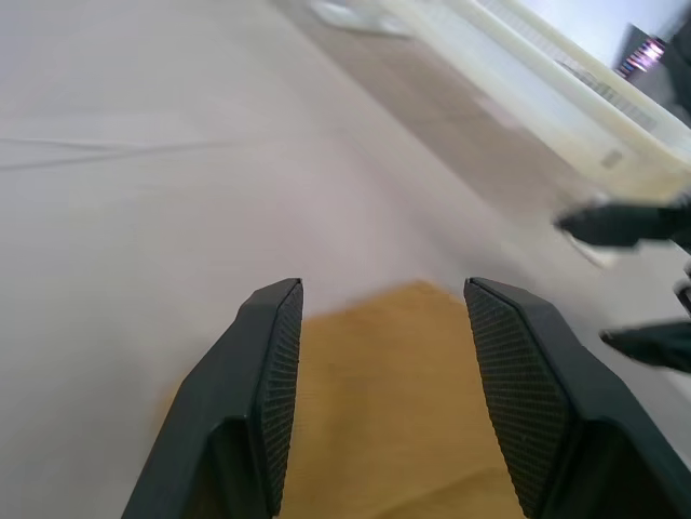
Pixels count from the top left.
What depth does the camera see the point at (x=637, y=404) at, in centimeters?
5.9 cm from the camera.
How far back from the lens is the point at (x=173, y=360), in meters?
About 0.138 m.
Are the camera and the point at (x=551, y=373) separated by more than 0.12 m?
no
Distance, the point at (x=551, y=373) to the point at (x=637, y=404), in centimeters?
Straight line: 1.2 cm.
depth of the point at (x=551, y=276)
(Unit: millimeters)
297 mm, roughly.
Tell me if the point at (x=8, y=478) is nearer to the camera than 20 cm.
yes
